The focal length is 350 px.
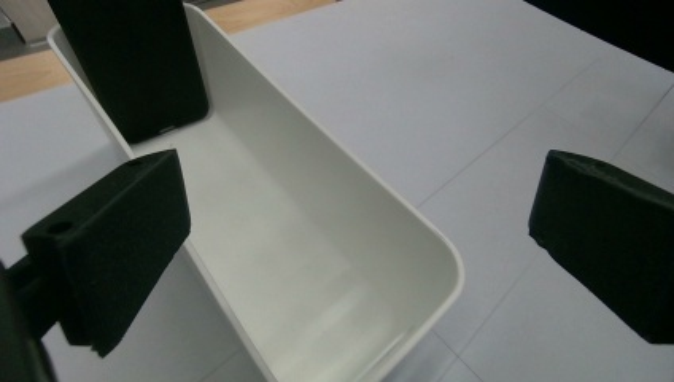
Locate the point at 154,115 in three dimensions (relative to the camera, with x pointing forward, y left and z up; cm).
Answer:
(28.3, 15.0, 6.2)

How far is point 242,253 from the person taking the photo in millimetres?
242

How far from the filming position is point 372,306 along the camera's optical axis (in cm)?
23.0

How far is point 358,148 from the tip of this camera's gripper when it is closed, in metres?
0.218

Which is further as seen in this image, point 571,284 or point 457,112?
point 457,112

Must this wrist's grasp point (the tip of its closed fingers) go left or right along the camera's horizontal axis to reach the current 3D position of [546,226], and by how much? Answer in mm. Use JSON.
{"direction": "right", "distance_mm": 47}

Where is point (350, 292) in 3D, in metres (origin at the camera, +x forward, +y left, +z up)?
(0.234, -0.009, -0.068)

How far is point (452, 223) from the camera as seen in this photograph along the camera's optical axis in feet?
0.933

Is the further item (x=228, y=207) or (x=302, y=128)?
(x=228, y=207)

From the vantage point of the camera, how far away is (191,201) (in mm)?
262

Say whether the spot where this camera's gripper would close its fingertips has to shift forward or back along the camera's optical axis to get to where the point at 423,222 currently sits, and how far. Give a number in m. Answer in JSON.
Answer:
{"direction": "forward", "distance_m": 0.057}

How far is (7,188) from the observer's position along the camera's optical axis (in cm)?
24.8

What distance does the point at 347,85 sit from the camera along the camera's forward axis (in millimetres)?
378

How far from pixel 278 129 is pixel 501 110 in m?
0.276

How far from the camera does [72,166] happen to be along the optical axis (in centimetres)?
26.7

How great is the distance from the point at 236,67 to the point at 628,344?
0.339 m

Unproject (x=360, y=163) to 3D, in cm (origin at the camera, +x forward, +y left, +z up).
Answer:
(18.3, -1.2, 1.5)

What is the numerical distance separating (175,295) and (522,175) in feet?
1.023

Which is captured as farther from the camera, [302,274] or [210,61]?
[210,61]

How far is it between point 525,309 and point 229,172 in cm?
24.7

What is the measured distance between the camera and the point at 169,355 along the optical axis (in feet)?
0.651

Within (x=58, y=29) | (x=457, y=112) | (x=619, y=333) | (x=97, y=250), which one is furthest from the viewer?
(x=457, y=112)

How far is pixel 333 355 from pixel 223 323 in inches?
2.77

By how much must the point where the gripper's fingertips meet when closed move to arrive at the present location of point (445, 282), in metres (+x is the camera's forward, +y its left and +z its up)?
(0.051, -0.046, -0.047)

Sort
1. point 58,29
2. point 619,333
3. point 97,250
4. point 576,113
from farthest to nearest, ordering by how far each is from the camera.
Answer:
point 576,113
point 619,333
point 58,29
point 97,250

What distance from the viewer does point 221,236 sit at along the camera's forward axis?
9.74 inches

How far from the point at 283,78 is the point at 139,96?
0.150m
